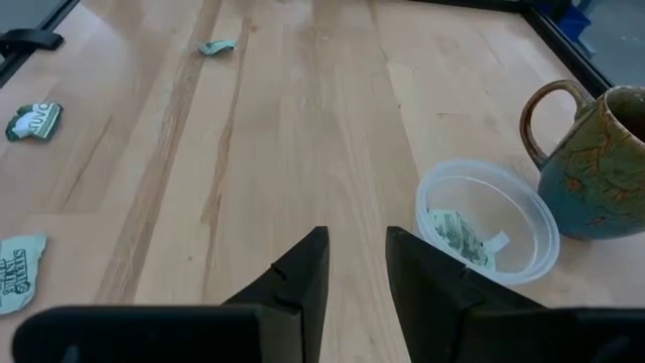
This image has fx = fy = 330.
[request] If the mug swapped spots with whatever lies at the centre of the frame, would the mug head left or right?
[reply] Left
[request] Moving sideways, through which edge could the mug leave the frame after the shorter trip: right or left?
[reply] Right
